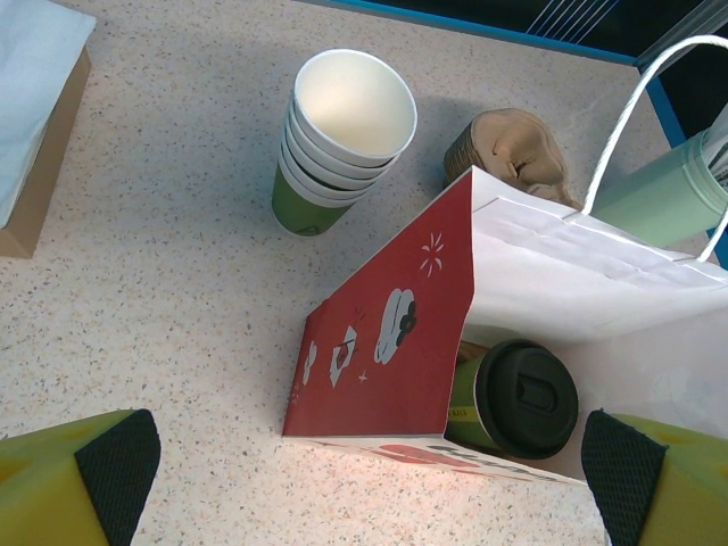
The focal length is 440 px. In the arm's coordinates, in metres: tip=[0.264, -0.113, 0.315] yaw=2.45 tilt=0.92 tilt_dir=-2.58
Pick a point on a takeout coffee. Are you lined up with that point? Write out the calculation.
Takeout coffee: pixel (518, 398)
Spot straight below the gripper: (229, 445)
Offset right in the image ≈ 0.185 m
Offset up in the image ≈ 0.032 m
Image right, in the arm's axes = (cos(yaw), sin(yaw)) = (cos(2.45), sin(2.45)) = (-0.770, 0.638)
Image up, in the arm's axes = (-sin(yaw), cos(yaw)) = (-0.638, -0.770)
Move = offset right * image right + offset up * image up = 0.185 * (-0.770, 0.638) + 0.032 * (-0.638, -0.770) = (-0.163, 0.093) m
Goal = tip + move = (0.264, -0.113) + (-0.163, 0.093) = (0.101, -0.020) m
Length of the move = sqrt((-0.163)^2 + 0.093^2) = 0.188 m
Lined up (within 0.02 m)? 0.188 >= 0.02, so no
